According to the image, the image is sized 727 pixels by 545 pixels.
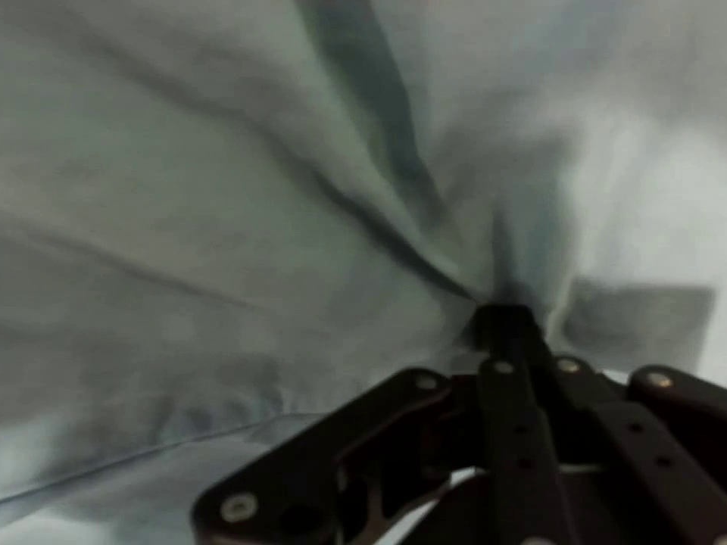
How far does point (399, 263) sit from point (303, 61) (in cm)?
5.8

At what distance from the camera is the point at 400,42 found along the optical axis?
0.130 metres

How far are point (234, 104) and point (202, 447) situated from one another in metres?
0.102

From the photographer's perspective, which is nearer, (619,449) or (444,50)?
(619,449)

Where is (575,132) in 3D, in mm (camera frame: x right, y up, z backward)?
(54, 36, -138)

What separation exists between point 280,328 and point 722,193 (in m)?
0.129

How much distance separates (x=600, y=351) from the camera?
165mm

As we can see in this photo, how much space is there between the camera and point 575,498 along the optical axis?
3.39 inches

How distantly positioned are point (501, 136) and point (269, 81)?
5.8 centimetres

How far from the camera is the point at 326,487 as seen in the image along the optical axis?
0.091 metres

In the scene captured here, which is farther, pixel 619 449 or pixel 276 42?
pixel 276 42

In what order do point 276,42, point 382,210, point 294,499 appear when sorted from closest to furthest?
point 294,499
point 276,42
point 382,210

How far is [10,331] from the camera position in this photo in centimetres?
14.9

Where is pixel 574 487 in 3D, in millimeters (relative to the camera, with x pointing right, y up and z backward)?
(35, -35, -89)

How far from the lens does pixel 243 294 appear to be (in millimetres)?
155

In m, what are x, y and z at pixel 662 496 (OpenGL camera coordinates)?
(0.043, -0.032, -0.076)

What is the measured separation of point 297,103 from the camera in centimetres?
13.3

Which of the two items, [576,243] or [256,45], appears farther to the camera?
[576,243]

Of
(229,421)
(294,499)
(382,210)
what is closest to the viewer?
(294,499)

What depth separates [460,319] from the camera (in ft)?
0.528

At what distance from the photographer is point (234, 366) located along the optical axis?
165mm

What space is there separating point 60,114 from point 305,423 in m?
0.104

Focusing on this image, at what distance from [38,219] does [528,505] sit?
0.415ft
